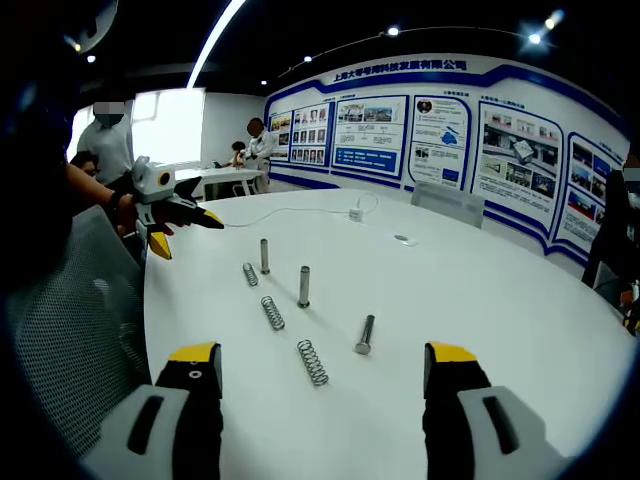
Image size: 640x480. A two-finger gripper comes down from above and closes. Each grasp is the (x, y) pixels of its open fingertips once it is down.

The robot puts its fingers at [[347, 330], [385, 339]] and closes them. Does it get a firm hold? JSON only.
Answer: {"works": true}

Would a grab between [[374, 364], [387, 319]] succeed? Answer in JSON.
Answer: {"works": false, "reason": "misses"}

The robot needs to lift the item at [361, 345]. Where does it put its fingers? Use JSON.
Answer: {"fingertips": [[353, 330], [379, 338]]}

